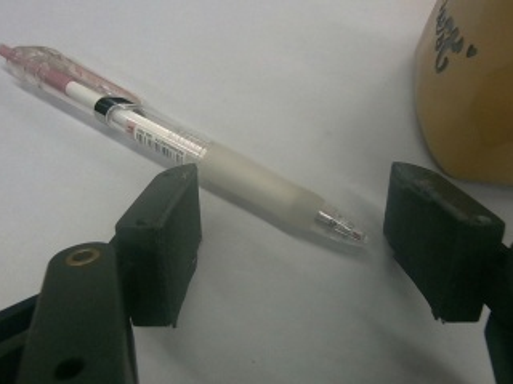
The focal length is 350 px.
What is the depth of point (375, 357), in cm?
9.1
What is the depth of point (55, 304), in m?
0.054
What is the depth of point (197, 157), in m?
0.108
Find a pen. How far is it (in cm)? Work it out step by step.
Location: (40, 68)
Edges: (171, 161), (187, 132)
Apparent size = sqrt((187 - 171)^2 + (161 - 132)^2) = 33 px
Actual size: about 1.1 cm
Distance from the camera = focal length * actual size / apparent size = 350 * 1.1 / 33 = 11.7 cm
